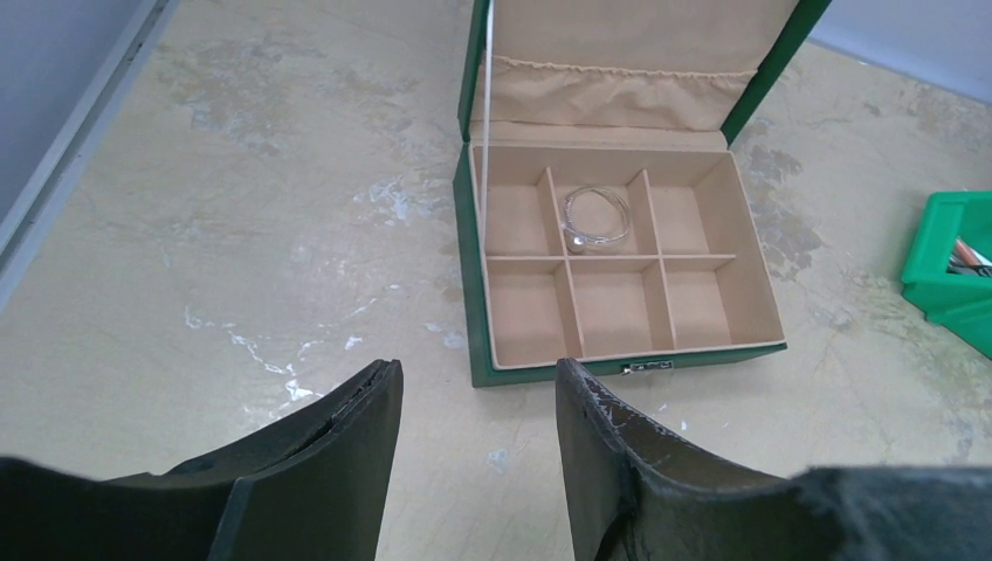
The fingertips would come level with the green jewelry box located at (611, 102) after a forward move of 271mm.
The sideways correction needed to align the end effector with the green jewelry box located at (611, 102) is 88mm right.
